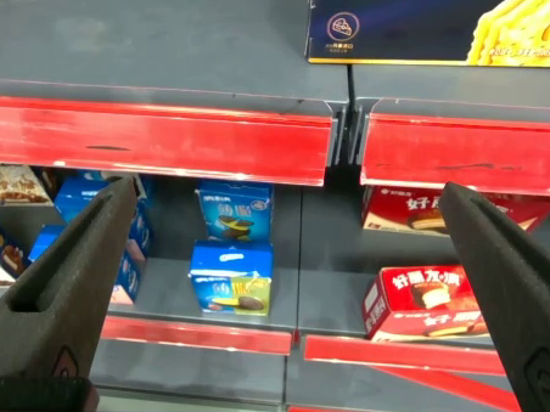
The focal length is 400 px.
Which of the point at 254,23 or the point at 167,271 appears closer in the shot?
the point at 254,23

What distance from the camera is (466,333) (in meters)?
0.529

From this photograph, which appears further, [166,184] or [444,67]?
[166,184]

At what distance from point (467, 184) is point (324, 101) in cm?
9.4

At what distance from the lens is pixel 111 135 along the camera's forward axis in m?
0.222

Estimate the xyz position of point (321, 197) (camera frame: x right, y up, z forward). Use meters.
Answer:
(0.079, 0.014, 0.674)

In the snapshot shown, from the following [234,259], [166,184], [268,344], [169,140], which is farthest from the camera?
[166,184]

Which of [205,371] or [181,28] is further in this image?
[205,371]

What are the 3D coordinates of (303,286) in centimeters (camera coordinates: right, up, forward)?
(4.3, -12.0, 59.8)

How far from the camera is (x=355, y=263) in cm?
61.7

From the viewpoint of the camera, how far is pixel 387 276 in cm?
48.9

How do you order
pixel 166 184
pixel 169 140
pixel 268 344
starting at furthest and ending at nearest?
pixel 166 184 > pixel 268 344 > pixel 169 140

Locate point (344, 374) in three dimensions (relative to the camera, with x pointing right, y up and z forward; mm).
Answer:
(131, -317, 746)

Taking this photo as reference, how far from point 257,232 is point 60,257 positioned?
1.661ft

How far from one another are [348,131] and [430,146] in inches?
1.71

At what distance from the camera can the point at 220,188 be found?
20.90 inches

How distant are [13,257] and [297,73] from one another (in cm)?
53.3

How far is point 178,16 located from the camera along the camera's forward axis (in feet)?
0.831

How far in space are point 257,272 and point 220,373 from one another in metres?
0.364

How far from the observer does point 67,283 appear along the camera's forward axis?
0.268 feet

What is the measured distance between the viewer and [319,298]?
588mm

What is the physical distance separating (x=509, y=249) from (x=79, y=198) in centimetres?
54.6

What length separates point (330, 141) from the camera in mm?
216
